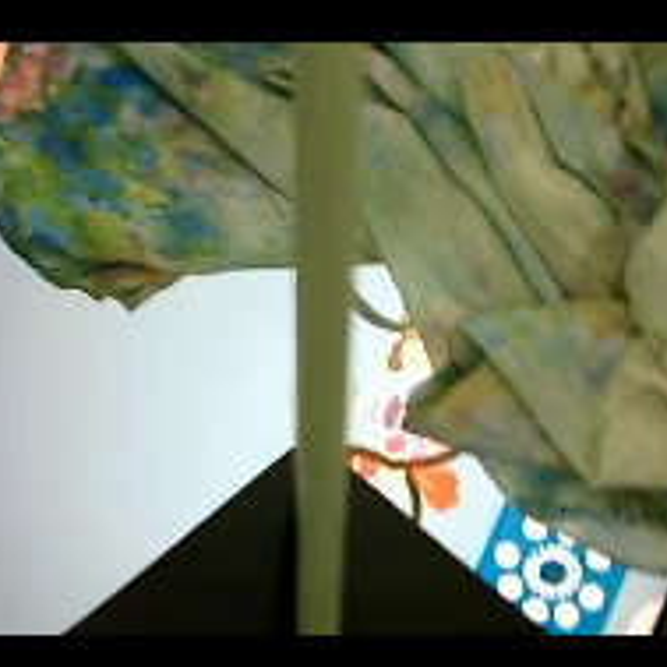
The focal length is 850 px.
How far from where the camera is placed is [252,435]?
475mm

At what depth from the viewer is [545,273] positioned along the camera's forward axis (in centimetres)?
45.5

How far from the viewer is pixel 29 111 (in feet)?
1.520

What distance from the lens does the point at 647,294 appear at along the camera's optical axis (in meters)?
0.415

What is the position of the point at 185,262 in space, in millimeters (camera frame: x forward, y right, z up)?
(464, -81, 39)

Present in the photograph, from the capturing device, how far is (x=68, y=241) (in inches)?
18.02

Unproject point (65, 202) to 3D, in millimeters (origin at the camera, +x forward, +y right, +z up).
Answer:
(455, -145, 71)

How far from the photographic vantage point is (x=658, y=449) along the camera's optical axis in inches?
15.71

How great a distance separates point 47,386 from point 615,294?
31.3 centimetres

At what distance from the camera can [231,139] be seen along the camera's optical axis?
45.2 centimetres

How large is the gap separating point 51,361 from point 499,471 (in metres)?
0.255

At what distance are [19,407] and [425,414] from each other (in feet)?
0.749

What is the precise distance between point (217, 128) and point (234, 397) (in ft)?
0.483

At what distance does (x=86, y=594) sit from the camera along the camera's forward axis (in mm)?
468

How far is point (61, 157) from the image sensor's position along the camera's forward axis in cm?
46.0

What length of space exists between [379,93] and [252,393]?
0.588 ft

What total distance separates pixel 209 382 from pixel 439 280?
0.456 feet

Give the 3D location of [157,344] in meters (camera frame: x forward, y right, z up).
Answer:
(0.477, -0.100, -0.006)
